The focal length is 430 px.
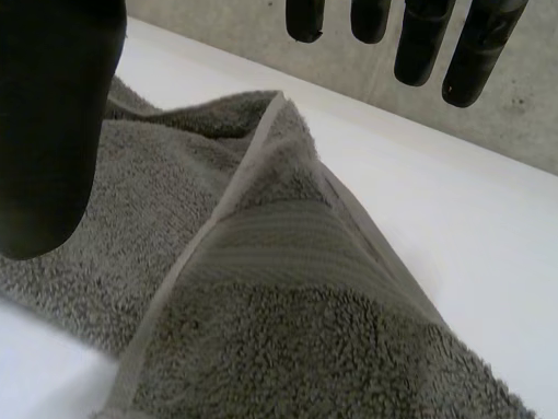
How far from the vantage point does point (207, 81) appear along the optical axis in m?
0.62

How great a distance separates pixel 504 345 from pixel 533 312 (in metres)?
0.05

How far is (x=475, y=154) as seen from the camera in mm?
586

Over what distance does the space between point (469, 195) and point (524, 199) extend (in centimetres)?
7.9

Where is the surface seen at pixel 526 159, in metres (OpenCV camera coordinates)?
(0.351, -0.071, 0.599)

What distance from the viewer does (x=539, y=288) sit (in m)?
0.33

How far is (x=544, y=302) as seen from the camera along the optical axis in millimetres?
312

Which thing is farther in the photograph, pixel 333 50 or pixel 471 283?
pixel 333 50

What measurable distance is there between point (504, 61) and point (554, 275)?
1.152 ft

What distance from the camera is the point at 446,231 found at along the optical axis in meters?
0.38

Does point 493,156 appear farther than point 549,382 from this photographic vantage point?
Yes

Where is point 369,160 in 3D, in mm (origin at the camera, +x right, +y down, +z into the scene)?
(102, -56, 485)

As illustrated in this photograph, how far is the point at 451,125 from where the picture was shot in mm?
635

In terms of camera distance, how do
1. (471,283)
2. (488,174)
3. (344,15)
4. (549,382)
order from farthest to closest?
(344,15) → (488,174) → (471,283) → (549,382)

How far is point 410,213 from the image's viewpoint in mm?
394

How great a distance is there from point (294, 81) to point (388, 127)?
0.625 feet

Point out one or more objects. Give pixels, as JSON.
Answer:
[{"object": "towel", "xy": [301, 327]}]

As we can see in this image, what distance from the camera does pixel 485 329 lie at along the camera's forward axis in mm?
279
